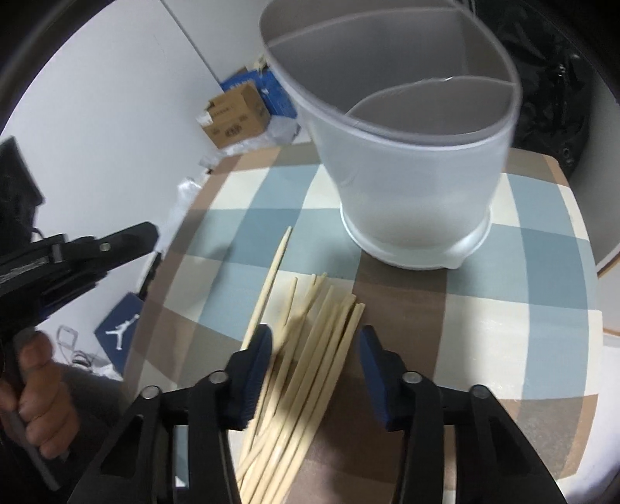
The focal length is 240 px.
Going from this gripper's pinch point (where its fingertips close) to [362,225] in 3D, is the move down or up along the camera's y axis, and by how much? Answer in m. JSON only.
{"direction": "up", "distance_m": 0.062}

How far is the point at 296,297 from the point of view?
0.546 feet

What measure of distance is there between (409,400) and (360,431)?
66 mm

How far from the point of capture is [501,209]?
14.0 cm

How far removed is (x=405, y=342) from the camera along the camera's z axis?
0.423ft

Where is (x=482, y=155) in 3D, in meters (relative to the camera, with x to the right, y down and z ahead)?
(0.058, -0.040, 0.062)

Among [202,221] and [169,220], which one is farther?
[169,220]

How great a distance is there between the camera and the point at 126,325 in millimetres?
612

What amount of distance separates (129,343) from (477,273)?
2.790ft

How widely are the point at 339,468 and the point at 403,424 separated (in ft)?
0.26

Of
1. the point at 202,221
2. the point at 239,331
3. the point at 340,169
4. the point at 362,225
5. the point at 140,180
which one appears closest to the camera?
the point at 340,169

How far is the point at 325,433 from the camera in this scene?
117mm

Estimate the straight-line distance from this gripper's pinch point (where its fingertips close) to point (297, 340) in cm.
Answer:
2.8

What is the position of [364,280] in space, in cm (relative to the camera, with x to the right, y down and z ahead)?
(3.2, 0.7, 15.6)

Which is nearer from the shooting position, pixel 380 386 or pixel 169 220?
pixel 380 386

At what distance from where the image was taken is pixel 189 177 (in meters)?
0.91

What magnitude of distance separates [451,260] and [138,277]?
1071 millimetres

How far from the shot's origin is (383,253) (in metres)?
0.14

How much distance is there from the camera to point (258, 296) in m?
0.18

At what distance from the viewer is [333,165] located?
0.10 m

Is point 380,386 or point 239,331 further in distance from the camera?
point 239,331

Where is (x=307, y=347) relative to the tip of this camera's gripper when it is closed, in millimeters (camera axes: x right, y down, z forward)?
(-7, 12, 15)

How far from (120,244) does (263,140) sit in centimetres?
94.9

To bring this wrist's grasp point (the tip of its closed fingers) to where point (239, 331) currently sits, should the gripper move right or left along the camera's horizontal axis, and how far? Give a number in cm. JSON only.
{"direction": "left", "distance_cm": 6.0}

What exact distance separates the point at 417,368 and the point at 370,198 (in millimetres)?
96

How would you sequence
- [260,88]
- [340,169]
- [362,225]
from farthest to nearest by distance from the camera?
[260,88] > [362,225] > [340,169]

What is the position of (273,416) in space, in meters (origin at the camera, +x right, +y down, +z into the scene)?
(-0.028, 0.095, 0.131)
